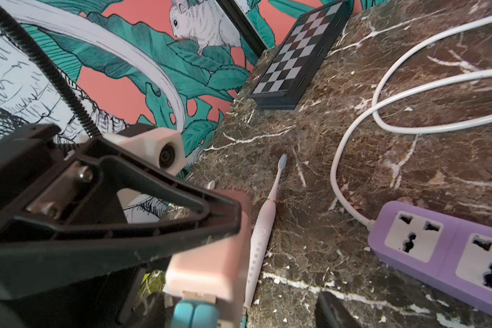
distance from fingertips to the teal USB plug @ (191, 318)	2.2 centimeters
